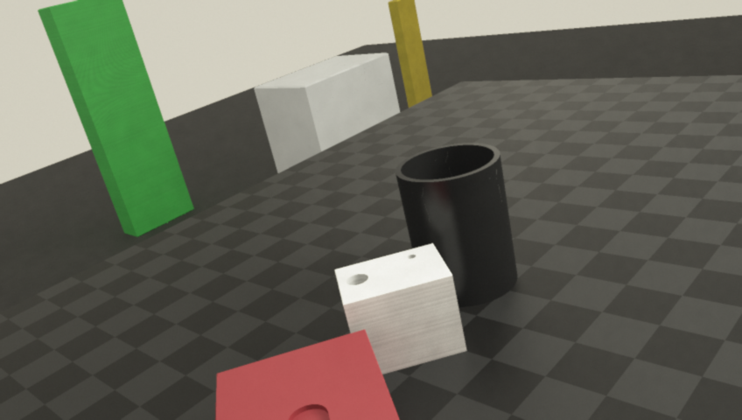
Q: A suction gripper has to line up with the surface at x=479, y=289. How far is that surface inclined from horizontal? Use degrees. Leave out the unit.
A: 90
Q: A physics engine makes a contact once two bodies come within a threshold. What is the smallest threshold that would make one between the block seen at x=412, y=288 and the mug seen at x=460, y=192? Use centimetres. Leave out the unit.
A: 1
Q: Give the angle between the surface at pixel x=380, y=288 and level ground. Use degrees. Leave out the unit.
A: 0
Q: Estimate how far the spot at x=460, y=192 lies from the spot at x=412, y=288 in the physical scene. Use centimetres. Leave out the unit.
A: 8
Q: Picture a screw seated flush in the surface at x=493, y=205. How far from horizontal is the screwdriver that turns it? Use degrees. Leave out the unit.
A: 0
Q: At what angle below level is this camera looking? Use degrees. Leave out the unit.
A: 22
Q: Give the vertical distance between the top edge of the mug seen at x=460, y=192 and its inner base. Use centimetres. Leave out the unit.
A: 10
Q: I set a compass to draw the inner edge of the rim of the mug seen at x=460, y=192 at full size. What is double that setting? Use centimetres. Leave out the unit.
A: 7
